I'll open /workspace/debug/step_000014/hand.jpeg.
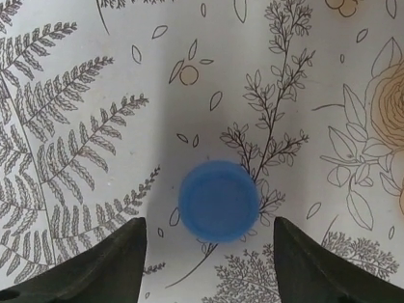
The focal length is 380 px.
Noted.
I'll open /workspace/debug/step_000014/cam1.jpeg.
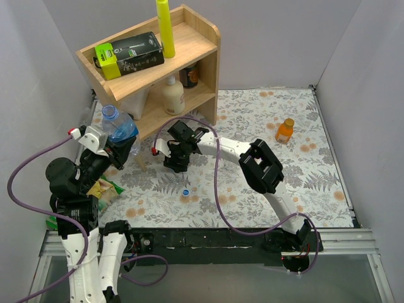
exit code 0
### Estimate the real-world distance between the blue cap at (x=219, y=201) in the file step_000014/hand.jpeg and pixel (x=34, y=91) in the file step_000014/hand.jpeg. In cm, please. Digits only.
8.4

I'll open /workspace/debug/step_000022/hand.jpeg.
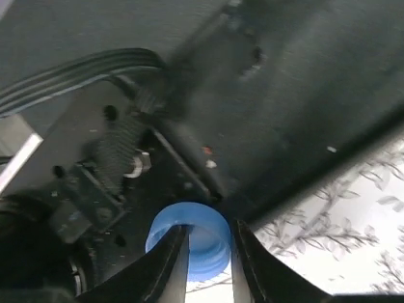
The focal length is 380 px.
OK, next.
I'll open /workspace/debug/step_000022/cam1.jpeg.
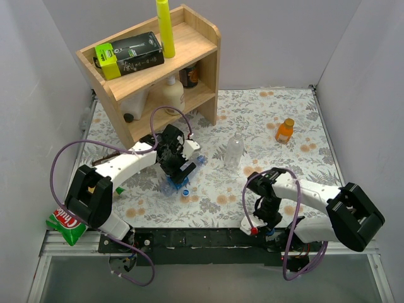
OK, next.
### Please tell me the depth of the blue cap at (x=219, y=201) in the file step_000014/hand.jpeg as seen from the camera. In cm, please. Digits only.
14.8

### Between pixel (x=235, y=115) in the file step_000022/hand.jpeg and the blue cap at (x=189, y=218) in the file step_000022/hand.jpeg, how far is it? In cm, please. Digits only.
4.3

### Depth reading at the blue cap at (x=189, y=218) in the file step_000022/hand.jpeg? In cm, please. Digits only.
14.6

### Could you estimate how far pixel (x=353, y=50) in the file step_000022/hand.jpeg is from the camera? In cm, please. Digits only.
12.1

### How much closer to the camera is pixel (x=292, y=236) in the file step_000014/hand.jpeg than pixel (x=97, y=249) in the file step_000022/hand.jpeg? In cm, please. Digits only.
6.0

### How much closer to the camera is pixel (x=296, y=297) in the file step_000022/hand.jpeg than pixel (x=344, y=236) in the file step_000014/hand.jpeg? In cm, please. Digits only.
9.0

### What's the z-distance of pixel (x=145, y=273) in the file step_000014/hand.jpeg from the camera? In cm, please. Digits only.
16.5

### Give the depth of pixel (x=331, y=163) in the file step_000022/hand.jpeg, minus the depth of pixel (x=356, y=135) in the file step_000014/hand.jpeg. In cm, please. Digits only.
-2.0

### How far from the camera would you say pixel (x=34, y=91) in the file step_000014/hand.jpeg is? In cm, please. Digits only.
15.0

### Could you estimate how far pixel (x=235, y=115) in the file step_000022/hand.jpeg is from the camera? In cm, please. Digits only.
14.0

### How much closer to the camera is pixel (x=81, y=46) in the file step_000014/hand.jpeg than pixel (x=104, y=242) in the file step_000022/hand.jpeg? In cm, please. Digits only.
2.8

